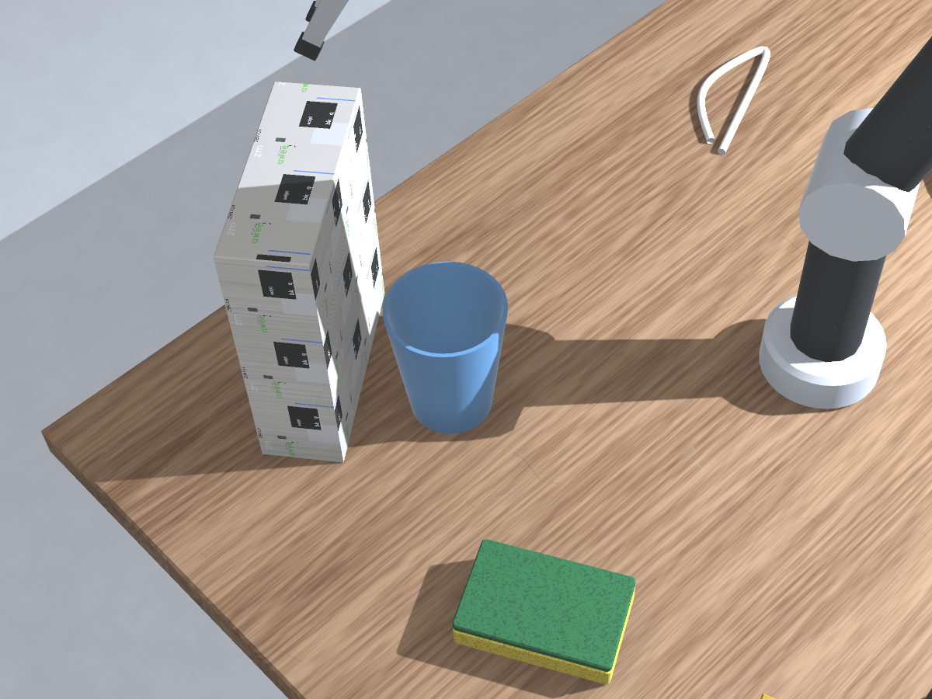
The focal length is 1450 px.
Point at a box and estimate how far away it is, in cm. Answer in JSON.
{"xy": [304, 269], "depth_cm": 86.8}
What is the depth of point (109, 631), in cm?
180.8
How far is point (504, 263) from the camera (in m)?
1.140
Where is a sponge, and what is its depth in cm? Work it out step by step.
Location: (544, 610)
Edges: (465, 588), (623, 632)
Apparent span = √((623 − 465)² + (632 − 588)²) = 164 px
Actual span ≈ 10.5 cm
Depth = focal length × actual span ÷ apparent span = 1450 × 10.5 ÷ 164 = 92.8 cm
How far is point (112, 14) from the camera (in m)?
2.578
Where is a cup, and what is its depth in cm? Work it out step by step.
Location: (447, 325)
Edges: (430, 263), (481, 422)
Apparent span = √((481 − 430)² + (422 − 263)²) = 167 px
Actual span ≈ 12.0 cm
Depth = focal length × actual span ÷ apparent span = 1450 × 12.0 ÷ 167 = 104.2 cm
